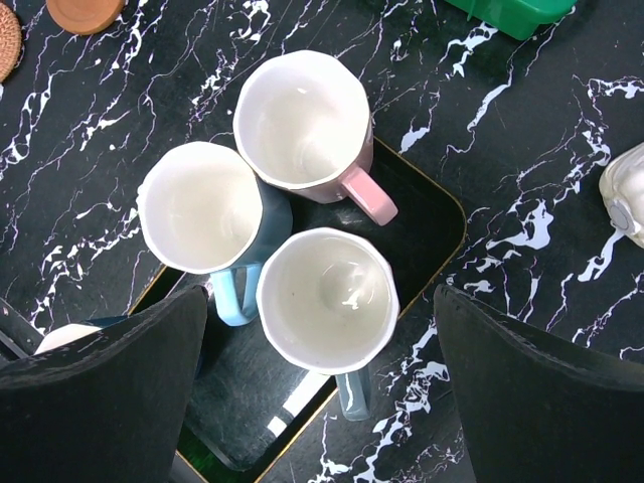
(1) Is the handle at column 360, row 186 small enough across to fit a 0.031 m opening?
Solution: yes
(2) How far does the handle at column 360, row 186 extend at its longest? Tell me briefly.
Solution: 0.038 m, roughly.
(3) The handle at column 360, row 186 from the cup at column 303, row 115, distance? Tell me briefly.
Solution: About 0.089 m, straight-line.
